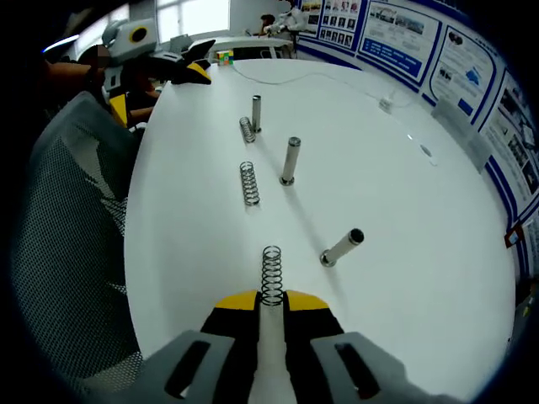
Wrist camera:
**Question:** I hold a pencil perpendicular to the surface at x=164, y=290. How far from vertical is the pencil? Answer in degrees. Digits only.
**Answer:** 0

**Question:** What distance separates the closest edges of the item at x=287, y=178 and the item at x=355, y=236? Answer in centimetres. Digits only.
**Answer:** 8.3

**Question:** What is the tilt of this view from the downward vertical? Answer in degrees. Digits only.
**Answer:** 33

